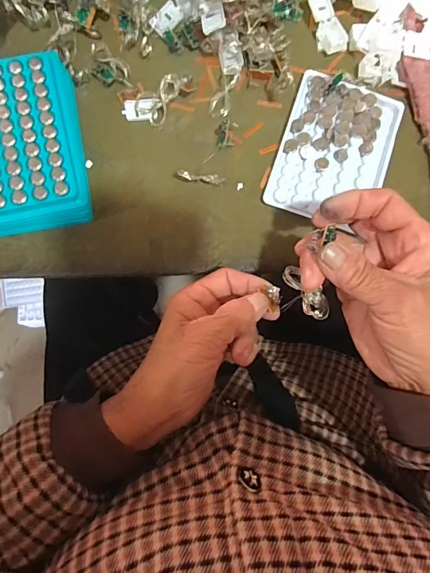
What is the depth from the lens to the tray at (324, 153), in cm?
34.3
